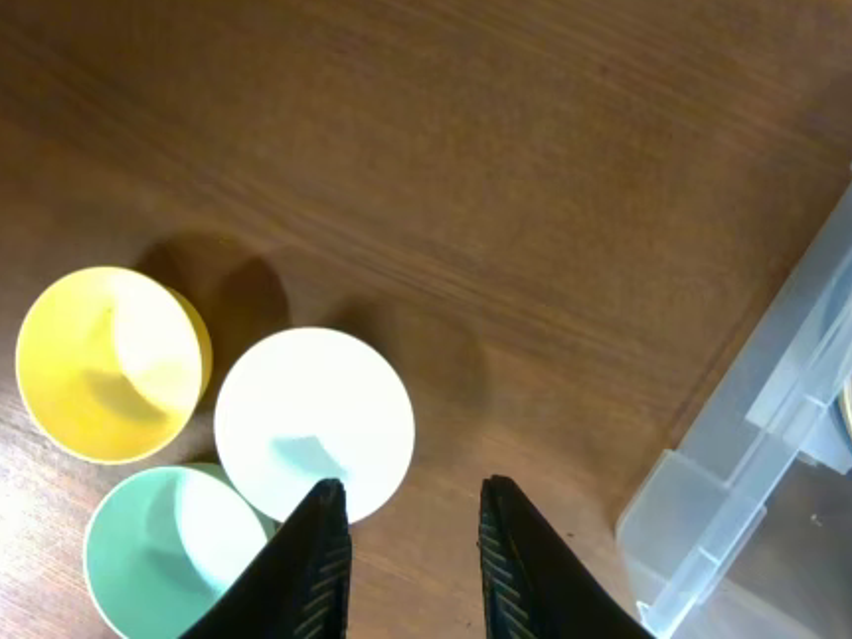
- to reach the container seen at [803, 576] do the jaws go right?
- yes
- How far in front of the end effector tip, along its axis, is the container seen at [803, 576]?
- 21.0 cm
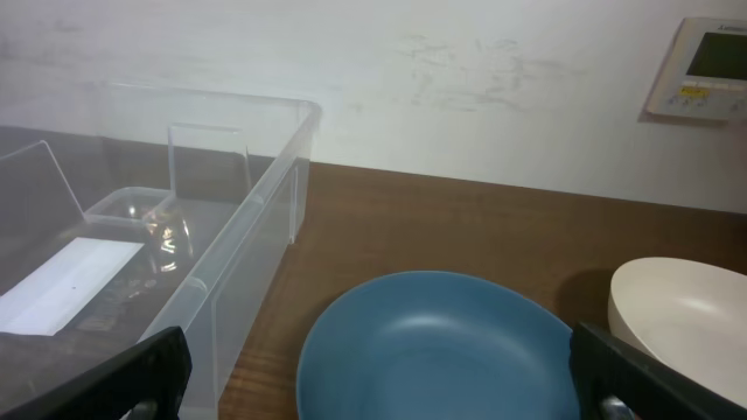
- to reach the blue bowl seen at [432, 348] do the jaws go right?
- yes
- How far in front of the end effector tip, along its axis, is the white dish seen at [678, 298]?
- 23.7 cm
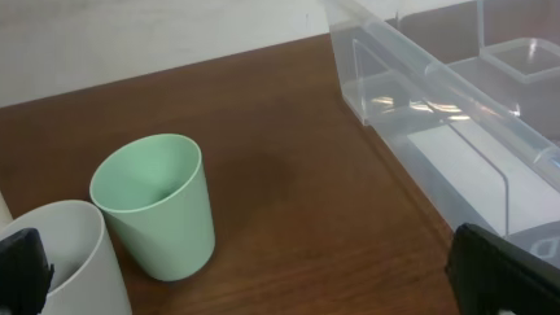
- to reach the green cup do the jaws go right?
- no
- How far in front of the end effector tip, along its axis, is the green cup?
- 19.1 cm
